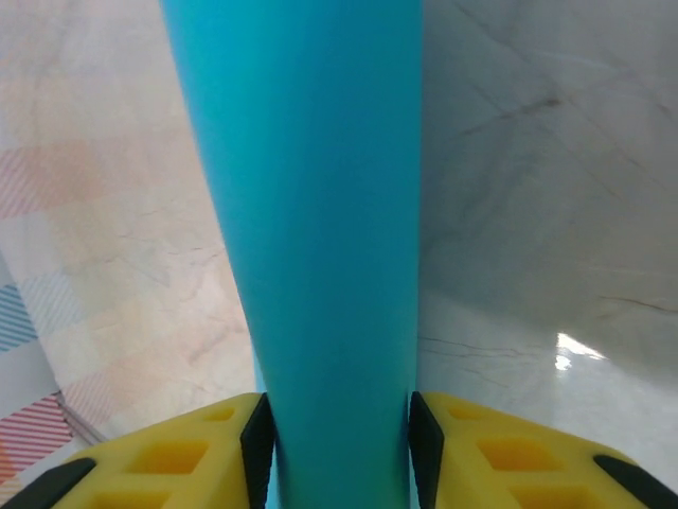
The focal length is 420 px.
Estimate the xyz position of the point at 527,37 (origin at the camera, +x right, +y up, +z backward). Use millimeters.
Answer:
(40, 45, -86)

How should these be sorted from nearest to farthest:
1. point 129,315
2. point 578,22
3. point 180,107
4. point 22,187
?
point 578,22, point 180,107, point 129,315, point 22,187

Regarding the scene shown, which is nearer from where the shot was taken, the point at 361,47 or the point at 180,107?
the point at 361,47

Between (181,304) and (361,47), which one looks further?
(181,304)

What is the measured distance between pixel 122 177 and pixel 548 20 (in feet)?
0.708

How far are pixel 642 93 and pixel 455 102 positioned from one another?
0.121 ft

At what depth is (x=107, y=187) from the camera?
0.245 metres

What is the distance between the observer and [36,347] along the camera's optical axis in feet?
1.939

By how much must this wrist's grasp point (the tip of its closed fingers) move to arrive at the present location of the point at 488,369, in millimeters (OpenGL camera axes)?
(43, 3, -25)

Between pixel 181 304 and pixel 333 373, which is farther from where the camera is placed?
pixel 181 304

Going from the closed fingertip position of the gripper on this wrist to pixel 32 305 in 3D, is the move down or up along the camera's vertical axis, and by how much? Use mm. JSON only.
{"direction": "down", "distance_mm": 26}

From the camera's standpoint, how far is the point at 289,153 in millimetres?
61

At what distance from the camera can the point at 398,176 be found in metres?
0.069

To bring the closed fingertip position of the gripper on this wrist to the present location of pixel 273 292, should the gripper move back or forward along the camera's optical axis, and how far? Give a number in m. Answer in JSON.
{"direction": "back", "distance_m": 0.022}

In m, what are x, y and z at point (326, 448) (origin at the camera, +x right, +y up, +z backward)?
(-0.001, -0.038, -0.082)

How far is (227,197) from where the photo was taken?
68 mm

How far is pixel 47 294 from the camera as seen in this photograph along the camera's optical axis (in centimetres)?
43.6

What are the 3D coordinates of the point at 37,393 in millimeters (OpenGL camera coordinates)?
(-431, -200, -600)

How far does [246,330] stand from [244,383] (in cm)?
3.7

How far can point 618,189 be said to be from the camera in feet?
0.276

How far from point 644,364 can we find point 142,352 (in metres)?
0.300

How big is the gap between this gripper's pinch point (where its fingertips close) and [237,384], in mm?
142

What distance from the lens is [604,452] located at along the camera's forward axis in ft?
0.207

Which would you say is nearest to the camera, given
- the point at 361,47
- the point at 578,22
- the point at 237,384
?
the point at 361,47

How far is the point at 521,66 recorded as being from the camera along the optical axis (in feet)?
0.288

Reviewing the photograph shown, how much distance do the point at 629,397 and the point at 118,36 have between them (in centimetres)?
22.9
